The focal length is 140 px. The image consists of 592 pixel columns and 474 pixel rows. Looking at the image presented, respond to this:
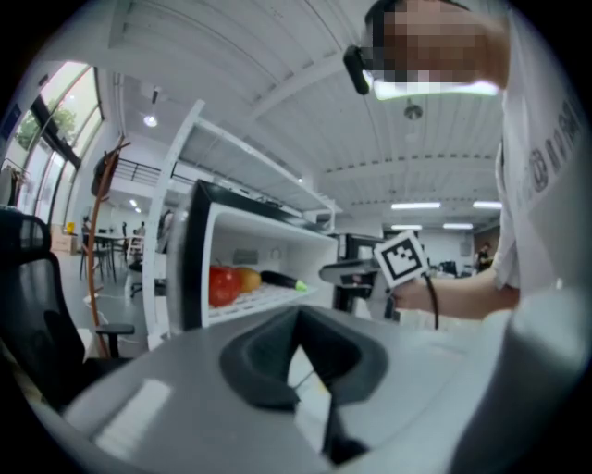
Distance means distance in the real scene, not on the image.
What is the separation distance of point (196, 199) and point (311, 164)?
2.65 m

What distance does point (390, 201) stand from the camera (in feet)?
11.86

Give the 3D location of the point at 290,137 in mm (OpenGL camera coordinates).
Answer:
(-99, 1548, -1907)

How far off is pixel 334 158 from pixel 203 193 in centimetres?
272.0

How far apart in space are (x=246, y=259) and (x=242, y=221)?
0.23 metres

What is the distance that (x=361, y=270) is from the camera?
22.8cm

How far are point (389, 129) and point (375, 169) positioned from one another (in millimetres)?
951

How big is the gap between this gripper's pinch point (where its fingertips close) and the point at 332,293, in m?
0.34

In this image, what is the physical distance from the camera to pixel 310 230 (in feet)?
1.00

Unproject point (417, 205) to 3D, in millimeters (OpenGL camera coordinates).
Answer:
(3018, 792, -2817)

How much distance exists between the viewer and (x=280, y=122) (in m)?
1.61

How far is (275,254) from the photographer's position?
0.50 meters

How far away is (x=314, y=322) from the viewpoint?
89 mm

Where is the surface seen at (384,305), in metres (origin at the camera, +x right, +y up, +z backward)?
(0.153, -0.122, -0.207)

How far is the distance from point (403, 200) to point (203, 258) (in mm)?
4690

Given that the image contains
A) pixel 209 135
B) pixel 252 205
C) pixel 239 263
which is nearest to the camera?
pixel 252 205

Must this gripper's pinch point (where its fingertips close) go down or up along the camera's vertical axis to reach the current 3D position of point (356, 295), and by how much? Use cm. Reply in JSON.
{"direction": "down", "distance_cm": 7.6}

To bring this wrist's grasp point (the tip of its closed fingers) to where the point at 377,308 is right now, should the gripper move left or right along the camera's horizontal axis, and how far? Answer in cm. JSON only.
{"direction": "right", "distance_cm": 13.6}

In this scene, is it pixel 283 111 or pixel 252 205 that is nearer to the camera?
pixel 252 205

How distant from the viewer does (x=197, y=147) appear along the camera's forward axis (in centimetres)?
78.4

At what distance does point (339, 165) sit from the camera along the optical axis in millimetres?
2506

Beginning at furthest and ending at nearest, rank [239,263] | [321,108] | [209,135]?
[321,108] > [209,135] > [239,263]

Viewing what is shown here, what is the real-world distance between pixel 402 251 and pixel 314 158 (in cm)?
268.4

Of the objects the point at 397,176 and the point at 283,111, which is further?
the point at 397,176

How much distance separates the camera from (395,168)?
207.9 centimetres

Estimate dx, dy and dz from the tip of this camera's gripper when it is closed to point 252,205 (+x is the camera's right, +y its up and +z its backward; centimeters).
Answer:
(-6.8, 9.6, -7.2)

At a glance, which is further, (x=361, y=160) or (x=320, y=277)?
(x=361, y=160)
